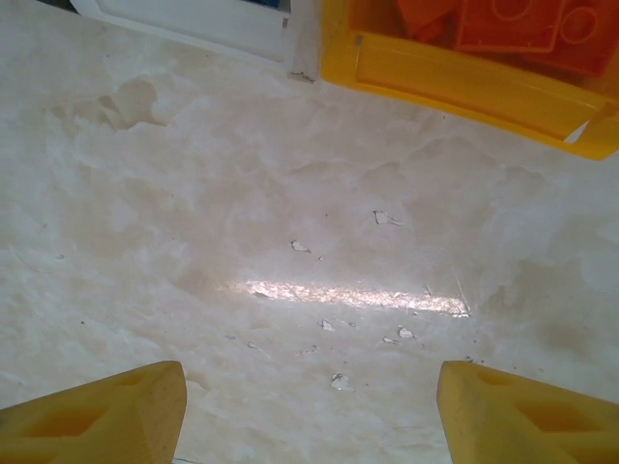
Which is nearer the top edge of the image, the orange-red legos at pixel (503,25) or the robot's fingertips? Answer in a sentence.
The orange-red legos at pixel (503,25) is nearer the top of the image than the robot's fingertips.
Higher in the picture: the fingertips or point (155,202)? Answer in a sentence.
In the picture, point (155,202) appears higher than the fingertips.
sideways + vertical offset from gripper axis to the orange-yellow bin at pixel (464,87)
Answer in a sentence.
Shift 5.9cm right and 6.1cm up.
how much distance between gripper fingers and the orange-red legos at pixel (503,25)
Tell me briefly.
13.2cm in a straight line.
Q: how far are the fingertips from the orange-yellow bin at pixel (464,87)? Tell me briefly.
12.1cm away.
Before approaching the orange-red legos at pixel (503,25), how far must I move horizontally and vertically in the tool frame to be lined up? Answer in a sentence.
Shift 6.7cm right and 8.1cm up.
